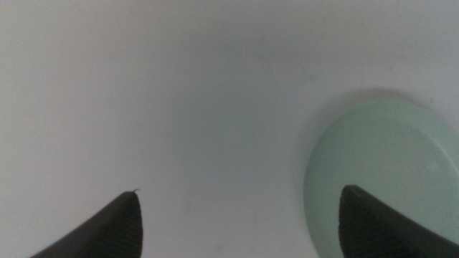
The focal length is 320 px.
[request] tool tip to the mint bowl near [387, 172], distance please
I need it in cm. Format: JSON
[reply] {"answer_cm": 23.8}
